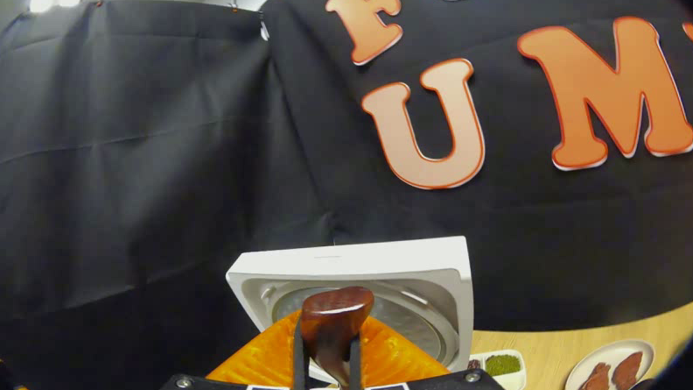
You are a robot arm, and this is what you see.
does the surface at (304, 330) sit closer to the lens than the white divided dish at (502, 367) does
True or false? true
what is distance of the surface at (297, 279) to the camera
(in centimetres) 22.6cm
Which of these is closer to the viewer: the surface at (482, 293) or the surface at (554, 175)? the surface at (554, 175)
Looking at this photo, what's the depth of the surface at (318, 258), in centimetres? 23.3cm
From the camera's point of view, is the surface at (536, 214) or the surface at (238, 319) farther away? the surface at (238, 319)
